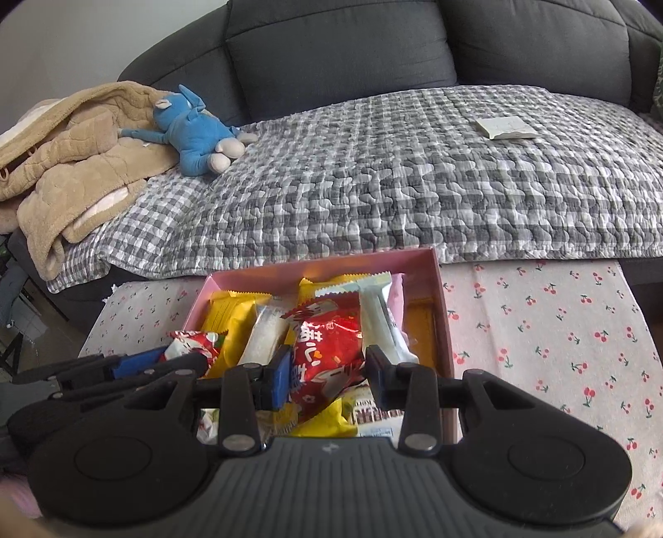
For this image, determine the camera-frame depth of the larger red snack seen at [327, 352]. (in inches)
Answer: Approximately 5.3 in.
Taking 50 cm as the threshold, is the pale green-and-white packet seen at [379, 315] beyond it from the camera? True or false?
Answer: false
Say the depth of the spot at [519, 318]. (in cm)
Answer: Around 25.3 cm.
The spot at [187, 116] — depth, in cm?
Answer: Somewhere near 60.3 cm.
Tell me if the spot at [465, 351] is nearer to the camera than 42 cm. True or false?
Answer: true
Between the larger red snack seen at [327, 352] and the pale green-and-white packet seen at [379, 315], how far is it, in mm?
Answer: Approximately 101 mm.
